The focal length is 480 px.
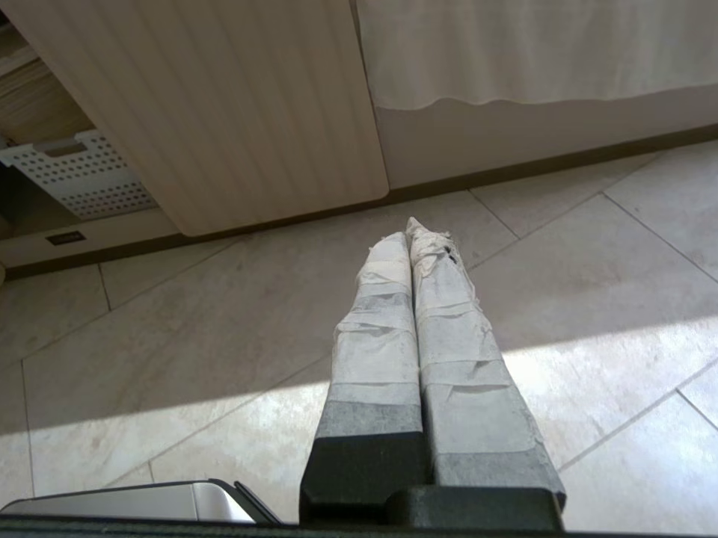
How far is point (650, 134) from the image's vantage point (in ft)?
2.713

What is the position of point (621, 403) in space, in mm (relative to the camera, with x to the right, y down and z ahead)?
(358, 184, 639)

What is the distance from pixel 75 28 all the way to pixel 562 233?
769mm

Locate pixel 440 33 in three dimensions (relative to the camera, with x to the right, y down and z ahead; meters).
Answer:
(0.109, -0.316, 0.638)

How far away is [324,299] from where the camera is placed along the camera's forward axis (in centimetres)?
83.9

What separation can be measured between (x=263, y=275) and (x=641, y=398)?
643mm

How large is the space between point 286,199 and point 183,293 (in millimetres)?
272

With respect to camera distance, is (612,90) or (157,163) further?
(157,163)

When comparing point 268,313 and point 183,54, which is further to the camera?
point 268,313

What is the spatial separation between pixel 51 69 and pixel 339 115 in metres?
0.388

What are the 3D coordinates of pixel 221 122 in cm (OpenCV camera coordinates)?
(-20.7, -22.1, 72.3)

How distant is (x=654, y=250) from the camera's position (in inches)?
29.82

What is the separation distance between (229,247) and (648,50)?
783mm

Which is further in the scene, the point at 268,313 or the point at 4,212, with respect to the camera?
the point at 4,212

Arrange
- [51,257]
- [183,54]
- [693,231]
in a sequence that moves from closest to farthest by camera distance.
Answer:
[183,54]
[693,231]
[51,257]

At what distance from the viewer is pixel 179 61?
639mm

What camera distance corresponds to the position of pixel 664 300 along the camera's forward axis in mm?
708

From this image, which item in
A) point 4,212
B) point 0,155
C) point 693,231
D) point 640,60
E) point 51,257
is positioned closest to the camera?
point 640,60

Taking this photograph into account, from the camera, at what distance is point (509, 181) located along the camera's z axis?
2.946 ft

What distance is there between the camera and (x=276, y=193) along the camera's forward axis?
2.796 ft

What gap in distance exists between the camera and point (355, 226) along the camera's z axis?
3.011ft

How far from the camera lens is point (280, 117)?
0.724 meters

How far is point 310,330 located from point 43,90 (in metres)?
0.580
